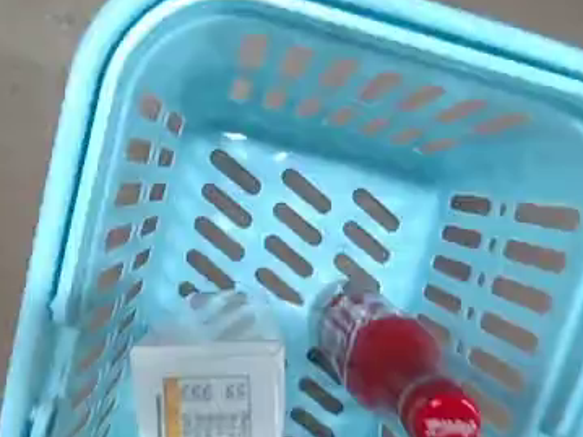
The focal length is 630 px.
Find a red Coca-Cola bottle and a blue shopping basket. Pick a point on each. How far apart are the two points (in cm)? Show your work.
Red Coca-Cola bottle: pixel (380, 351), depth ~ 29.3 cm
Blue shopping basket: pixel (283, 127), depth ~ 38.5 cm
Offset across the image ~ 13.6 cm
Depth offset = 38.5 - 29.3 = 9.2 cm
Total distance = sqrt(offset across the image**2 + depth offset**2) = sqrt(13.6**2 + 9.2**2) = 16.4 cm
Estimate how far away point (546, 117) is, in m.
0.25
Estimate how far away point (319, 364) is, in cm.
42.6
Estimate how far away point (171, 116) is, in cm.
32.4
